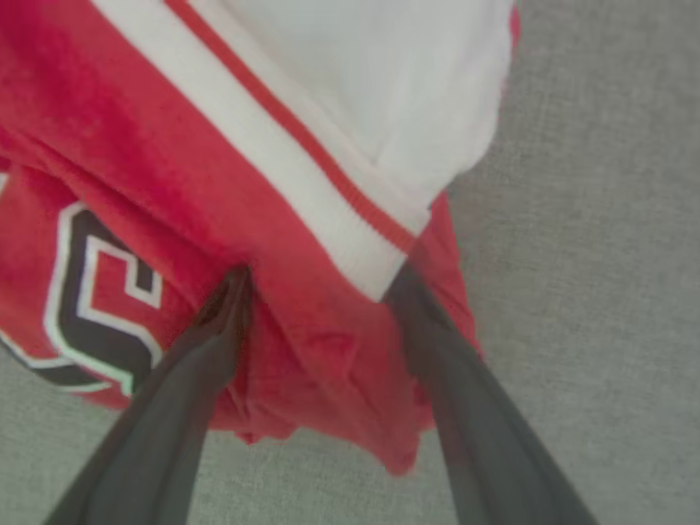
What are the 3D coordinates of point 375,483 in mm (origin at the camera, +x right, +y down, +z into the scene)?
(9, 81, 132)

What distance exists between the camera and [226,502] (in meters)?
0.13

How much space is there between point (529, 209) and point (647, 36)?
70 mm

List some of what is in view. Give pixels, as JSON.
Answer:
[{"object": "garment", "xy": [112, 167]}]

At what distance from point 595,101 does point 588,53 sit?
16 mm

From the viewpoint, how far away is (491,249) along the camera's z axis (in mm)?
119

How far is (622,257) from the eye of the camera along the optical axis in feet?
0.40

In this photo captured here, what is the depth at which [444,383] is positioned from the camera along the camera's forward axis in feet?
0.24

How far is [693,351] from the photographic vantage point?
12.6 centimetres

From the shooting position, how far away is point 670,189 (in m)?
0.12

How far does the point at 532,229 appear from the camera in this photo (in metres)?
0.12

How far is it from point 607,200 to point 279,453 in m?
0.14

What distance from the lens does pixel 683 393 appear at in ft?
0.42

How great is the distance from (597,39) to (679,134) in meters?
0.04

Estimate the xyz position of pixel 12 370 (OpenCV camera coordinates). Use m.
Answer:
(-0.131, 0.042, 0.129)
